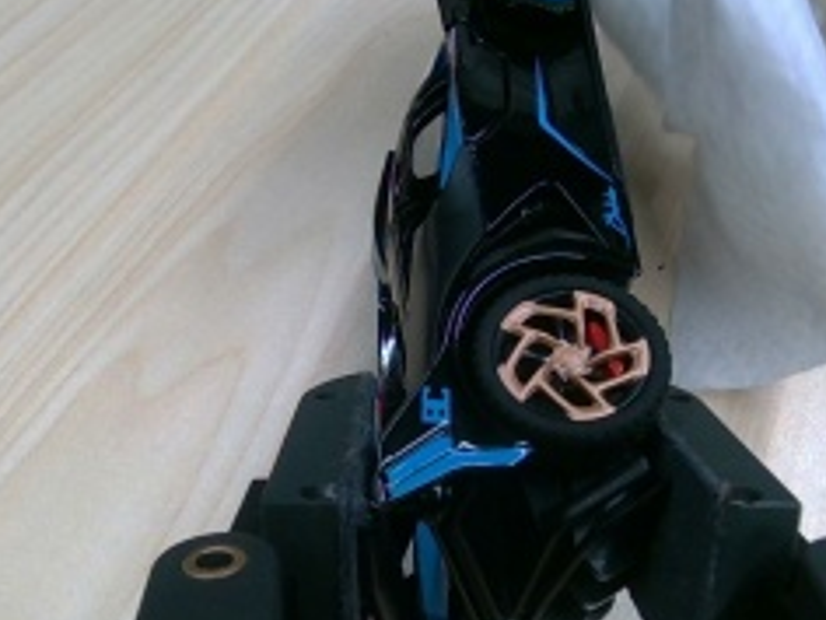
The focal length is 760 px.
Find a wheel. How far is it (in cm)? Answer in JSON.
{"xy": [568, 348], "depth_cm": 7.2}
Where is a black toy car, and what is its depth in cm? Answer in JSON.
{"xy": [523, 341], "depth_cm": 7.2}
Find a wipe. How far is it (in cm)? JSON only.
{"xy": [796, 257], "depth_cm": 13.2}
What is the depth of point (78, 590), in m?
0.139
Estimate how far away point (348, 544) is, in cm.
7.4
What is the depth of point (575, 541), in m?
0.075
